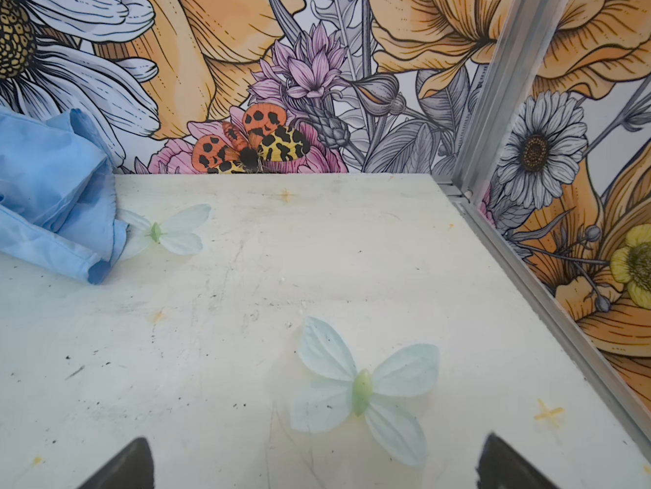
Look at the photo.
would 20 inches of forward travel leave the gripper short of the light blue cloth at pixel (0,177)
(Y/N)
Answer: N
Looking at the image, is the light blue cloth situated on the gripper's left or right?
Answer: To grasp the light blue cloth, the jaws have to slide left.
how much up/down does the arm need to go, in the gripper's frame, to face the light blue cloth straight on
(Unit: inches)
Answer: The tool-frame vertical offset from the gripper line to the light blue cloth comes out to 0.7 inches up.
